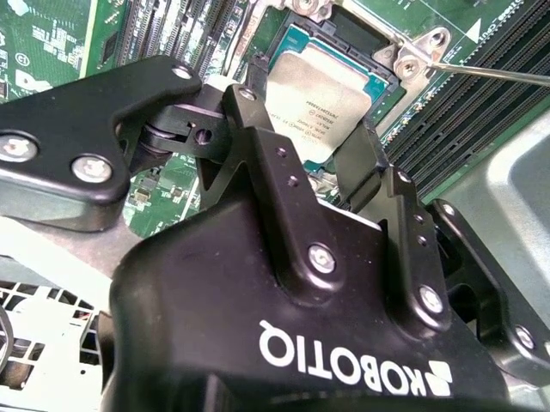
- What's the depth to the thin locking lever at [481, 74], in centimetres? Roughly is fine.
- approximately 13 cm
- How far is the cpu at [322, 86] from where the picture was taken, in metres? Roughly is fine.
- approximately 0.13 m
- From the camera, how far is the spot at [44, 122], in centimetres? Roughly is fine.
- approximately 6 cm
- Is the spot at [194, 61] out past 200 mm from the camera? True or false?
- false
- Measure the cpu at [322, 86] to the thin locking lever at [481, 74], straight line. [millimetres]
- approximately 62 mm
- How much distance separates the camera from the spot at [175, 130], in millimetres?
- approximately 98 mm
